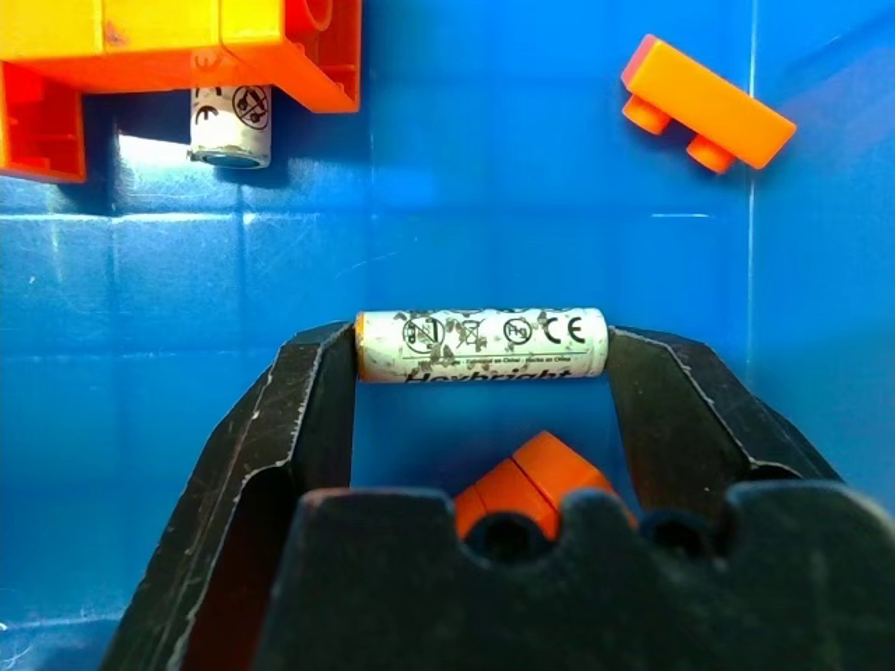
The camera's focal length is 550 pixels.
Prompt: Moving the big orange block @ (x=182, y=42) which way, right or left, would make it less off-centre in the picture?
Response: Right.

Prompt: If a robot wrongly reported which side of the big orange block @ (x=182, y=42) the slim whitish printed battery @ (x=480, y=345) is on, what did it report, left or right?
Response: Left.

